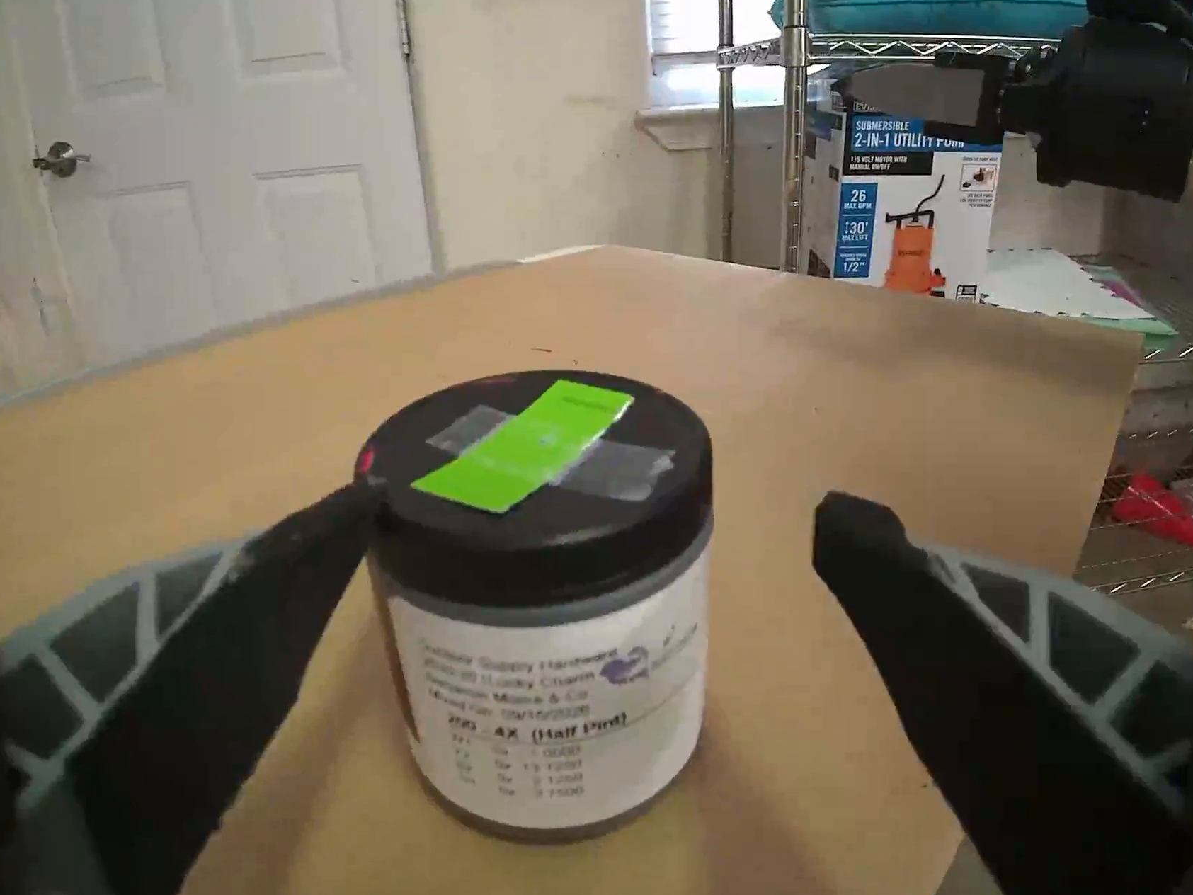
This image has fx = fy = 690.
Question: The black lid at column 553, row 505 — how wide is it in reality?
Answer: About 2.3 inches

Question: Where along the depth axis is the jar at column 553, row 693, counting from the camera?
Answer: About 4.6 inches

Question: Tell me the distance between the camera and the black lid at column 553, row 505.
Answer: About 4.6 inches

